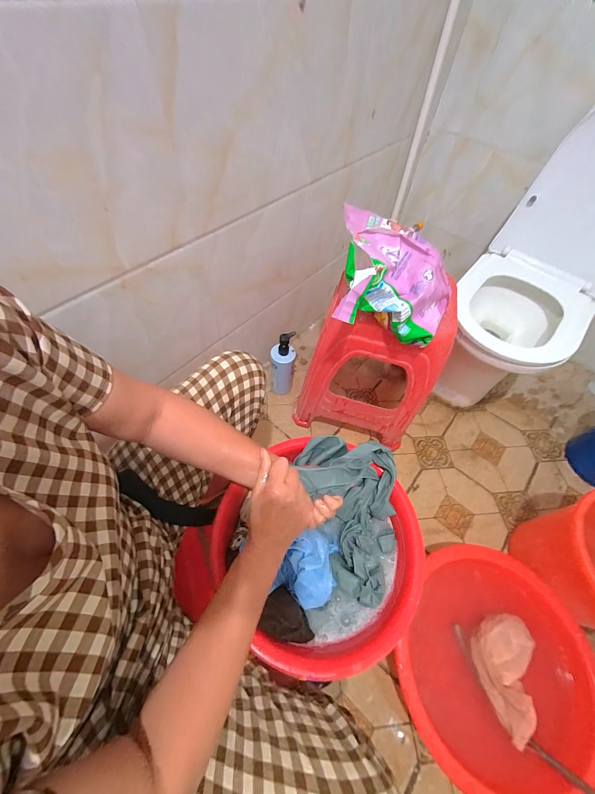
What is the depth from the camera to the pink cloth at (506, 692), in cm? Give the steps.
Opposite edges: (511, 615), (517, 749)
Real span across the line of sight ≈ 30.5 cm
Apparent span = sqrt((517 - 511)^2 + (749 - 615)^2) = 134 px
Focal length ≈ 280 px
Depth = focal length * real span / apparent span = 280 * 30.5 / 134 = 63.7 cm
